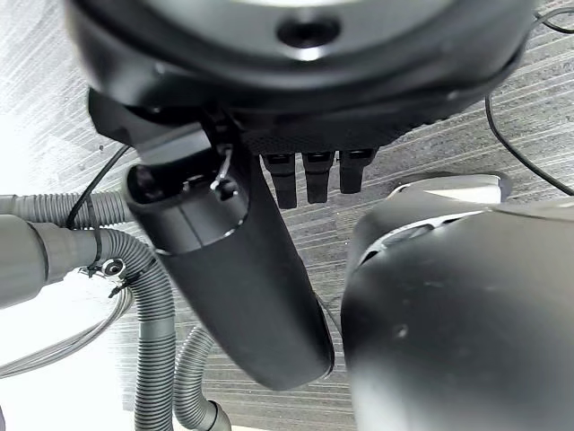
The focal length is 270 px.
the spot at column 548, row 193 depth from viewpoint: 45.6cm
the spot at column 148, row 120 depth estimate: 5.3cm
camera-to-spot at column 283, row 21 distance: 4.0cm
